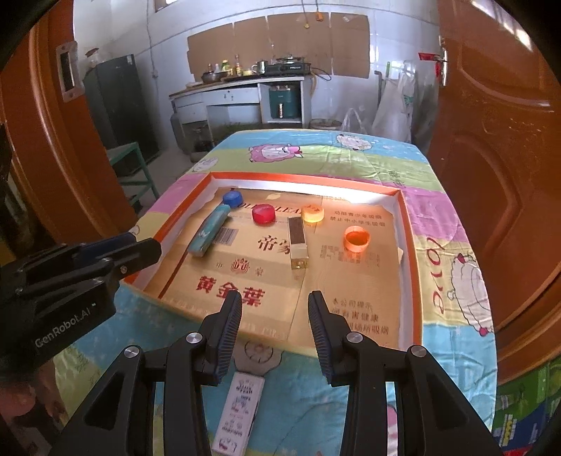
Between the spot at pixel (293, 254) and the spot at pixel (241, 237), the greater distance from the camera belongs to the spot at pixel (241, 237).
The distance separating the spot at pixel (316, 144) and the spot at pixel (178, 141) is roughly 218.1 cm.
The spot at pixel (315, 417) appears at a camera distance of 12.6 cm.
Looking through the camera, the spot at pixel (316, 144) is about 46.2 cm away.
